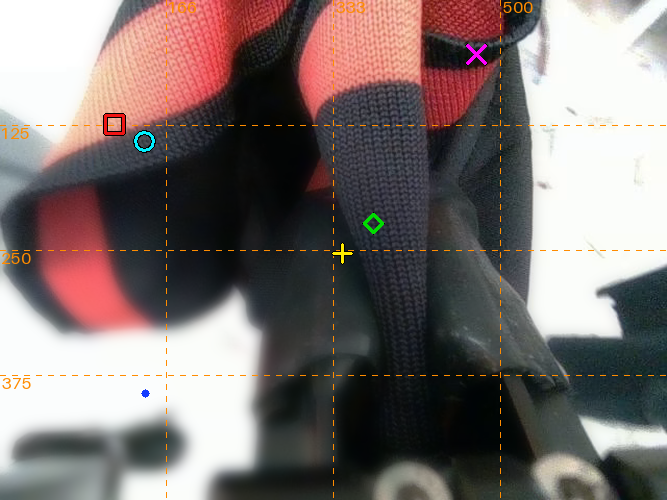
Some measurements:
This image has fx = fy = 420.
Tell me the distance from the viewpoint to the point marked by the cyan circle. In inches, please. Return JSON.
{"result_in": 2.7}
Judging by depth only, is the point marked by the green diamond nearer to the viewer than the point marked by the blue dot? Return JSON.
{"result": true}
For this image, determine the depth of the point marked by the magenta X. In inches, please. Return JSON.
{"result_in": 2.9}
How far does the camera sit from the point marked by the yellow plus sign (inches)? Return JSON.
{"result_in": 2.4}
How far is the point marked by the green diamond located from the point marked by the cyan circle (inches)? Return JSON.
{"result_in": 1.6}
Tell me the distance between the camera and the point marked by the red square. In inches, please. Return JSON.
{"result_in": 2.7}
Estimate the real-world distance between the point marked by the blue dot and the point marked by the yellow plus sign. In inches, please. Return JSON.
{"result_in": 27.3}
